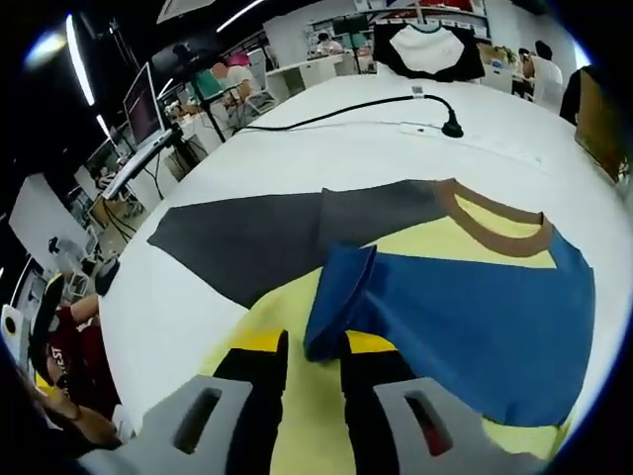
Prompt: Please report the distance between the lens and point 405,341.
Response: Approx. 11.3 cm

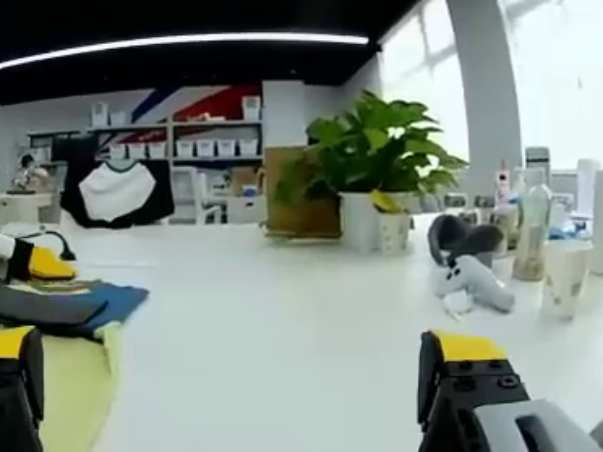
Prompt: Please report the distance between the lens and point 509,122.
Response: Approx. 203.5 cm

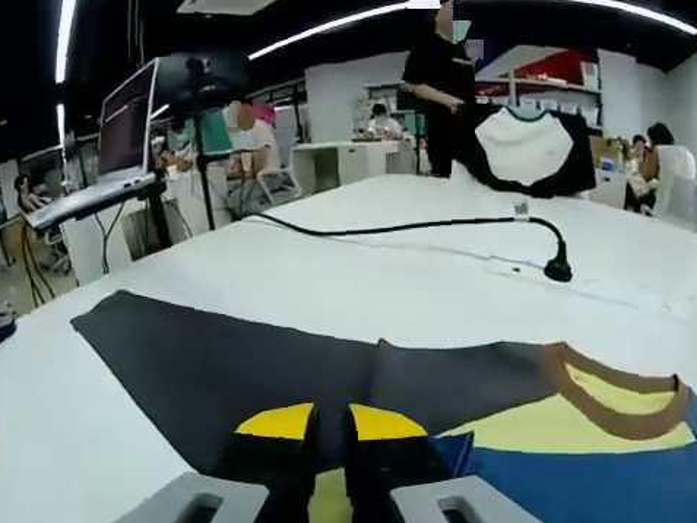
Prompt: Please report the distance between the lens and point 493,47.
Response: Approx. 374.7 cm

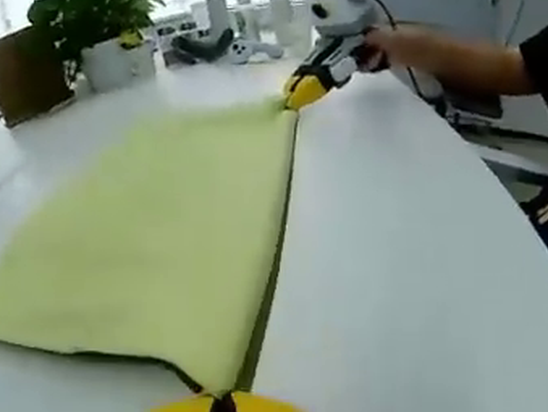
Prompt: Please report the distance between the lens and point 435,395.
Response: Approx. 11.5 cm

